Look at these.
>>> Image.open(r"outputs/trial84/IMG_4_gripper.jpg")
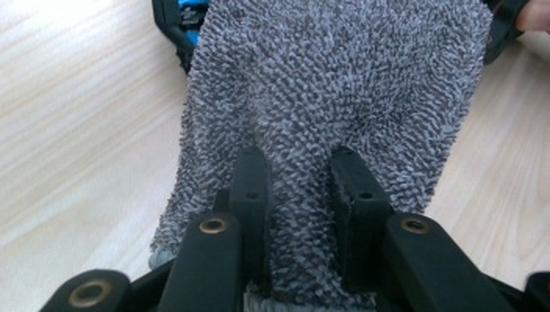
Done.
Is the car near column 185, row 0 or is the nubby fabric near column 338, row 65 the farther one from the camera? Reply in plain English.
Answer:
The car.
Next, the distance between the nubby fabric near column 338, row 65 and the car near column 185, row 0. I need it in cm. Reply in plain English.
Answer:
12.5 centimetres
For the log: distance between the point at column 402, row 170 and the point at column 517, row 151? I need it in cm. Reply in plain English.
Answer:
About 18.3 centimetres.
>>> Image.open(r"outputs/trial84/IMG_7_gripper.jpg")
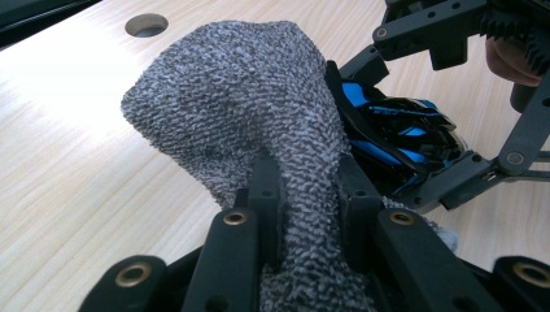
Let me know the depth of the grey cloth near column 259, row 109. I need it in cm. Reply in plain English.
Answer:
Approximately 9.1 centimetres.
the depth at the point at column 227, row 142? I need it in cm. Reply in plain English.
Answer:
9.9 centimetres or so.
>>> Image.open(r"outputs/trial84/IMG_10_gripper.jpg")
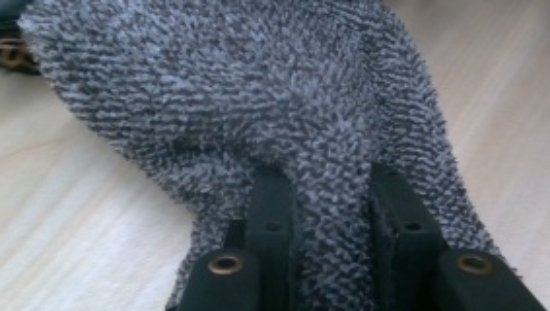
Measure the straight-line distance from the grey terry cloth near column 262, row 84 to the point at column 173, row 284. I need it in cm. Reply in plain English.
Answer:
Looks like 6.2 centimetres.
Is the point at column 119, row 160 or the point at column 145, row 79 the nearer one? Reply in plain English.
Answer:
The point at column 145, row 79, by the look of it.
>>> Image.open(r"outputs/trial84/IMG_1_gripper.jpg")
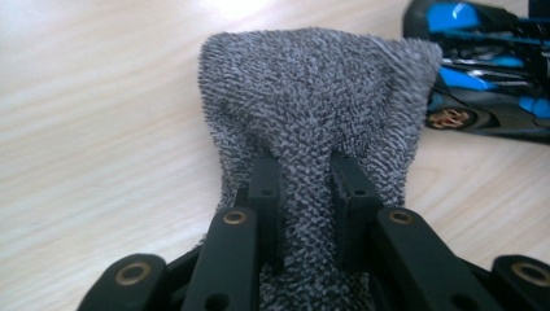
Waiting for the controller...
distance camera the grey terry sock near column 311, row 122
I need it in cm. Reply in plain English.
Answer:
Somewhere near 9.2 centimetres.
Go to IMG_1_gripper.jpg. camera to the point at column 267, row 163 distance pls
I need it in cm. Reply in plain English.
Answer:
It's about 8.5 centimetres away.
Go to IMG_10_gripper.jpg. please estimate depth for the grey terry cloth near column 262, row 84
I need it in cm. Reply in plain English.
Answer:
It's roughly 8.5 centimetres from the lens.
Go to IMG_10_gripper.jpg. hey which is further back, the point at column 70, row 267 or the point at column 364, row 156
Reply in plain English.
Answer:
The more distant is the point at column 70, row 267.
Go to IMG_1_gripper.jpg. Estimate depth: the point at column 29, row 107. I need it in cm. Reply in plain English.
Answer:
The point at column 29, row 107 sits about 14.8 centimetres away.
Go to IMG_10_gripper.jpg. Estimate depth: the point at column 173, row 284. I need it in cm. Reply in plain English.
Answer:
The camera is 11.3 centimetres from the point at column 173, row 284.
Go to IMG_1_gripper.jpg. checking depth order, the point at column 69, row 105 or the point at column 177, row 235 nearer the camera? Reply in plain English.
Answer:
The point at column 177, row 235 is nearer.
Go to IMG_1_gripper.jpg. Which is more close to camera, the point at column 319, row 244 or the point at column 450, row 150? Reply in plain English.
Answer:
Looks like the point at column 319, row 244.
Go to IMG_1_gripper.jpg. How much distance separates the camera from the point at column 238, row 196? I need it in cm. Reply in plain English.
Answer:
That's 8.3 centimetres.
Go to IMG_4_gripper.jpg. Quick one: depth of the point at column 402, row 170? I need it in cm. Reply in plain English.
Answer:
The point at column 402, row 170 sits about 9.3 centimetres away.
